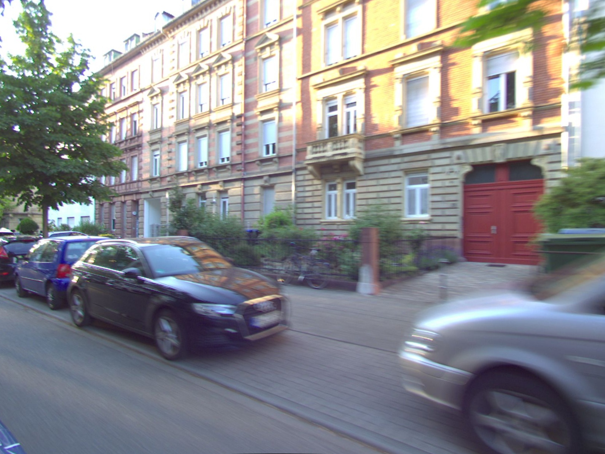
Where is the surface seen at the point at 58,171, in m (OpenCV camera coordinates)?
(-8.51, -1.89, 12.68)

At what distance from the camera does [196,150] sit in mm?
24271

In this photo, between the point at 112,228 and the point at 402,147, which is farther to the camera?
the point at 112,228

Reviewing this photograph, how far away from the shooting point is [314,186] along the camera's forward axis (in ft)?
60.3

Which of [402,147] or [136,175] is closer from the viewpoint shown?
[402,147]

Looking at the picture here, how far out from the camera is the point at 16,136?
466 inches

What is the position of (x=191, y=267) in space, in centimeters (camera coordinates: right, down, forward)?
(-197, 69, 656)

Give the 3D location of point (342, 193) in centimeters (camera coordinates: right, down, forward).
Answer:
(186, -151, 1765)

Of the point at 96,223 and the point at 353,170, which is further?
the point at 96,223

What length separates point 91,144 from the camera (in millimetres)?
13465

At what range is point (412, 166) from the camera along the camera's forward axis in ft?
50.4

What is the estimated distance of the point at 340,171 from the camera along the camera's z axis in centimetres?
1741

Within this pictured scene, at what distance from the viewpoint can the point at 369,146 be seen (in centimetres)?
1661

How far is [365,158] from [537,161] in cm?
623

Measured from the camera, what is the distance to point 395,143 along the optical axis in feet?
52.1

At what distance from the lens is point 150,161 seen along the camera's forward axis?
27865mm

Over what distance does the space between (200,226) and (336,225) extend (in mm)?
6377

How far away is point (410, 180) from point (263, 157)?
8.35 meters

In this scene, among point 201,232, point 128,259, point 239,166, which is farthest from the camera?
point 239,166

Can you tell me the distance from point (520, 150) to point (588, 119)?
1888 millimetres

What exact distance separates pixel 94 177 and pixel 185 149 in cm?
1199

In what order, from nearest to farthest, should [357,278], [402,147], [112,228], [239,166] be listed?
[357,278] → [402,147] → [239,166] → [112,228]

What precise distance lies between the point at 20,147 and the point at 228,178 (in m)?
10.8
